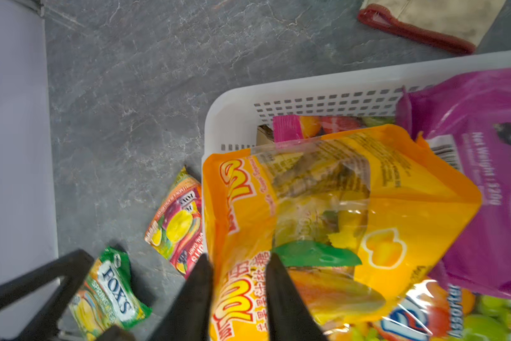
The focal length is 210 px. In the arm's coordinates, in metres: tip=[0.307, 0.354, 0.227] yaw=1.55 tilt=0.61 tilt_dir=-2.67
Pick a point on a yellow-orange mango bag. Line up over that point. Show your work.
Yellow-orange mango bag: at (375, 177)
Going straight down, the gripper lands at: (237, 268)
Gap right in the image ≈ 0.066 m
Gap up in the image ≈ 0.037 m
Image right, in the arm's axes = (cos(yaw), sin(yaw)) = (cos(1.55), sin(1.55)) = (0.021, 1.000)
Image up, in the arm's axes = (-sin(yaw), cos(yaw)) = (-1.000, 0.021)
Move = gap right * image right + gap up * image up = 0.066 * (0.021, 1.000) + 0.037 * (-1.000, 0.021) = (-0.036, 0.067) m
Goal = tip + move = (0.307, 0.354) + (-0.036, 0.067) = (0.271, 0.421) m
Distance to move = sqrt((-0.036)^2 + 0.067^2) = 0.076 m
Already lined up (within 0.02 m)? 0.076 >= 0.02, so no
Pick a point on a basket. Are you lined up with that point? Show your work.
Basket: at (364, 92)
Going straight down, the gripper lands at: (237, 268)
Gap right in the image ≈ 0.079 m
Gap up in the image ≈ 0.101 m
Image right, in the arm's axes = (cos(yaw), sin(yaw)) = (cos(1.55), sin(1.55)) = (0.021, 1.000)
Image up, in the arm's axes = (-sin(yaw), cos(yaw)) = (-1.000, 0.021)
Move = gap right * image right + gap up * image up = 0.079 * (0.021, 1.000) + 0.101 * (-1.000, 0.021) = (-0.099, 0.081) m
Goal = tip + move = (0.307, 0.354) + (-0.099, 0.081) = (0.208, 0.435) m
Distance to move = sqrt((-0.099)^2 + 0.081^2) = 0.128 m
Lined up (within 0.02 m)? 0.128 >= 0.02, so no
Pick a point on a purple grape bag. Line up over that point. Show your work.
Purple grape bag: at (473, 116)
Going straight down, the gripper lands at: (237, 268)
Gap right in the image ≈ 0.134 m
Gap up in the image ≈ 0.072 m
Image right, in the arm's axes = (cos(yaw), sin(yaw)) = (cos(1.55), sin(1.55)) = (0.021, 1.000)
Image up, in the arm's axes = (-sin(yaw), cos(yaw)) = (-1.000, 0.021)
Move = gap right * image right + gap up * image up = 0.134 * (0.021, 1.000) + 0.072 * (-1.000, 0.021) = (-0.069, 0.136) m
Goal = tip + move = (0.307, 0.354) + (-0.069, 0.136) = (0.238, 0.490) m
Distance to move = sqrt((-0.069)^2 + 0.136^2) = 0.153 m
Already lined up (within 0.02 m)? 0.153 >= 0.02, so no
